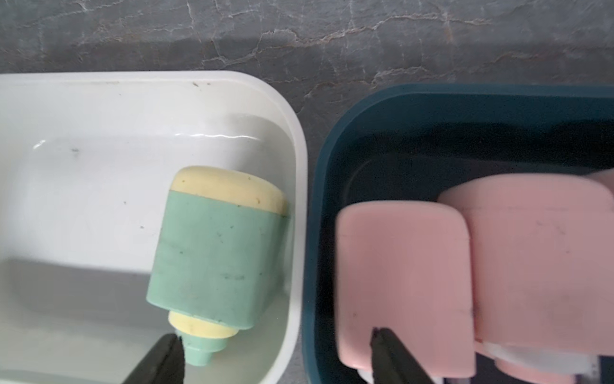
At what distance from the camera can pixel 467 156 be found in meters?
0.22

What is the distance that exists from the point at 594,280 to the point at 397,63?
0.16 meters

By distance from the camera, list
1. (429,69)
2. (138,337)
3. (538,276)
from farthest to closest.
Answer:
1. (429,69)
2. (138,337)
3. (538,276)

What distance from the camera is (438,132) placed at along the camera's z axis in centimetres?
20.8

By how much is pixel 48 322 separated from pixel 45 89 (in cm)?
15.8

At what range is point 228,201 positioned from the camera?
0.14 meters

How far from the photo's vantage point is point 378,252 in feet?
0.46

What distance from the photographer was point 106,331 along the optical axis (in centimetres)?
21.6

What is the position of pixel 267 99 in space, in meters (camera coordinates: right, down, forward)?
(-0.022, -0.047, 0.170)

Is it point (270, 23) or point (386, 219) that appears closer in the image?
point (386, 219)

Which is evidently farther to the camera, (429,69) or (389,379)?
(429,69)

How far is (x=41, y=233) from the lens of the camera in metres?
0.23

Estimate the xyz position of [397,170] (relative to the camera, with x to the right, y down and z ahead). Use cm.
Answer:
(6.0, -1.4, 22.4)

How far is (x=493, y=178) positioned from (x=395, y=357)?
96 mm

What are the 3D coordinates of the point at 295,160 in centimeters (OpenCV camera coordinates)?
(-0.7, -1.6, 16.4)

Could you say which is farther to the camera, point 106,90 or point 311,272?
point 106,90

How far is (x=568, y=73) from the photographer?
0.760 ft

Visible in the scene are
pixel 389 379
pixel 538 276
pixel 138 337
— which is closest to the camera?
pixel 389 379

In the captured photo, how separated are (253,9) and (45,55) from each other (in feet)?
0.63

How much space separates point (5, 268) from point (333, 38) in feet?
1.00

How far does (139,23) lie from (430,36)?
23.7 cm

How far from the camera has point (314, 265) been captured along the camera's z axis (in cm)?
15.5

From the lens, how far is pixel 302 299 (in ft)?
0.50
